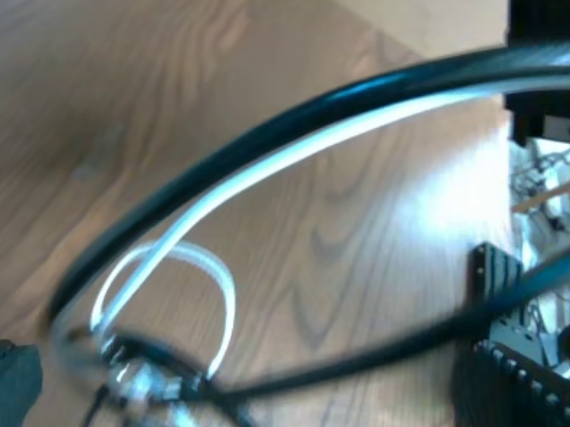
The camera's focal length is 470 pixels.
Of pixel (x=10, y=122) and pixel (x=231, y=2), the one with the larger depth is pixel (x=231, y=2).
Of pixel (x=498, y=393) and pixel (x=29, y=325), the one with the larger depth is pixel (x=29, y=325).
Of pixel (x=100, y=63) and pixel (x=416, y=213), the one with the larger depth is pixel (x=416, y=213).
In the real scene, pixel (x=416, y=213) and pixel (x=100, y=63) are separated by 408mm, point to point.
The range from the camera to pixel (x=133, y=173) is 434mm.
